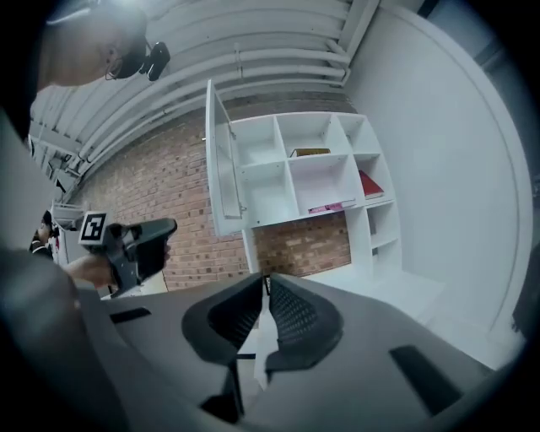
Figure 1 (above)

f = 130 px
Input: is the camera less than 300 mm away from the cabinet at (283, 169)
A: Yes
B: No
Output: B
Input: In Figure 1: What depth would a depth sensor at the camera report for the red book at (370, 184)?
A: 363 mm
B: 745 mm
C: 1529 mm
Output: B
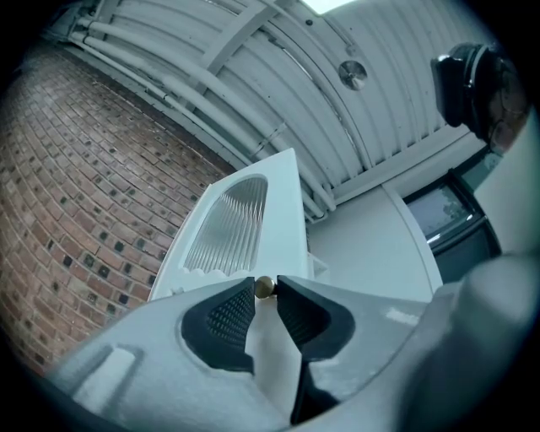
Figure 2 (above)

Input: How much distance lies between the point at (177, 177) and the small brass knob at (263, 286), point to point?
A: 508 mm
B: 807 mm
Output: B
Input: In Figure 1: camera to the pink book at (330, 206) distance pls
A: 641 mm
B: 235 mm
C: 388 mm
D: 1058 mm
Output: A
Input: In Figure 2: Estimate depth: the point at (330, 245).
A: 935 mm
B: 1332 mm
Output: B
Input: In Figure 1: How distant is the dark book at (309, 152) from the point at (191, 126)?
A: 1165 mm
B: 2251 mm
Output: A
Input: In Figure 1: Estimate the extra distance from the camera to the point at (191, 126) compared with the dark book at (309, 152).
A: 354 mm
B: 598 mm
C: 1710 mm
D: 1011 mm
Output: A
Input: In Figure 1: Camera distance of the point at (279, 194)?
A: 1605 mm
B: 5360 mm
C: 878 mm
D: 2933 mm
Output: C
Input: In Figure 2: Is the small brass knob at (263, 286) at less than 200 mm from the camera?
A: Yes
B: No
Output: A
